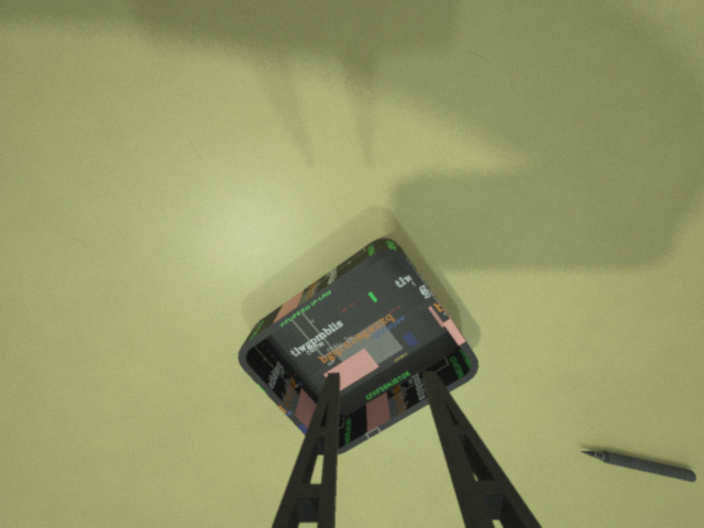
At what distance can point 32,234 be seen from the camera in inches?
8.23

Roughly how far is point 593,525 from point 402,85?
0.373 metres

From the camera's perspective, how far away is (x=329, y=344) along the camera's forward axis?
22.5 cm

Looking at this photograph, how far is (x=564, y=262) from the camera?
0.689 feet

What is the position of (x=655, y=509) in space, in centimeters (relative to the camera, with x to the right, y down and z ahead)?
(24.8, 20.1, 26.8)

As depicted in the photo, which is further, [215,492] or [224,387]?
[215,492]

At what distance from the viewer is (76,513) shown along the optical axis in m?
0.276

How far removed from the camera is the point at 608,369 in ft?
0.760

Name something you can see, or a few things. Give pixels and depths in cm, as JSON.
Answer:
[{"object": "pen", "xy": [642, 465], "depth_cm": 24.5}, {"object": "tray", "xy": [359, 344], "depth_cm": 22.5}]

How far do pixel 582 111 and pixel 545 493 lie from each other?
0.930 ft

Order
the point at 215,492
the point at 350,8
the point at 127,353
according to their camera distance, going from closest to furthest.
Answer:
the point at 350,8 → the point at 127,353 → the point at 215,492

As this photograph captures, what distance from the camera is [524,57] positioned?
0.585ft

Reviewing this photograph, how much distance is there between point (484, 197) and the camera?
0.654 ft

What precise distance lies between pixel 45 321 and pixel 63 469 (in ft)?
0.432

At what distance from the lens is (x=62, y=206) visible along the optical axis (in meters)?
0.204

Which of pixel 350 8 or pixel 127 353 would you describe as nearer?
pixel 350 8

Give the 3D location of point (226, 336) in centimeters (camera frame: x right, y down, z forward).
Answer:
(-8.8, 5.0, 22.8)

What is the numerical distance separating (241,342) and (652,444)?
12.53 inches
